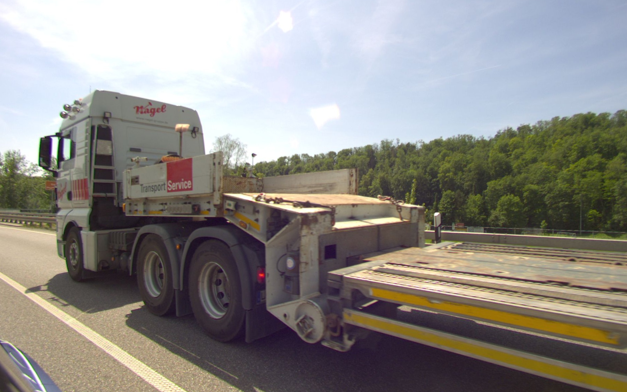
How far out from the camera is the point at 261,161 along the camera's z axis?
3085mm

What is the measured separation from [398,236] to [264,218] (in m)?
1.24

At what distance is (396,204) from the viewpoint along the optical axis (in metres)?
2.52

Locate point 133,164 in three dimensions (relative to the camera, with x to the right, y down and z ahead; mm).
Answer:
(-2796, -480, 5328)

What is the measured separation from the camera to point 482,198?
4.08 meters

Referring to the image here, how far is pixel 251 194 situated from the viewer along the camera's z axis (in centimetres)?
318

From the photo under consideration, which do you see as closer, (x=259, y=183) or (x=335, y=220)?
(x=335, y=220)

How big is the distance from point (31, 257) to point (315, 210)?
415 inches

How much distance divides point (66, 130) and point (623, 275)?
7799 millimetres

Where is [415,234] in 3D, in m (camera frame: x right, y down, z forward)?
(0.67, 0.25, 2.29)

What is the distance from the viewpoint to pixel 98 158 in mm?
5604

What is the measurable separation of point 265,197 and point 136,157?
10.7 feet

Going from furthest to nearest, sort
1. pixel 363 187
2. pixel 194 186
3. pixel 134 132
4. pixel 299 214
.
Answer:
pixel 194 186 → pixel 134 132 → pixel 299 214 → pixel 363 187

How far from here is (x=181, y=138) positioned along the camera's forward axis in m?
5.99

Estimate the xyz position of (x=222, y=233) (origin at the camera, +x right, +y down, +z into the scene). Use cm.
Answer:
(-156, 63, 589)

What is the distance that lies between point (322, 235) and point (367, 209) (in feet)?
6.30

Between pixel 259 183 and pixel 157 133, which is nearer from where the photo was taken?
pixel 259 183

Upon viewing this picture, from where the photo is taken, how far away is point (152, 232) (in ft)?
18.6

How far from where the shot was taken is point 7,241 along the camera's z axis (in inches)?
548

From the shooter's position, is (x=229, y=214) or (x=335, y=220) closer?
(x=335, y=220)

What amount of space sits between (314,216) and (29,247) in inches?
528

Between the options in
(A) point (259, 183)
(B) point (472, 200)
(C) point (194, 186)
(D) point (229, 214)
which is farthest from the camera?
(C) point (194, 186)

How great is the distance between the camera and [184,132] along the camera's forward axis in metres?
6.09
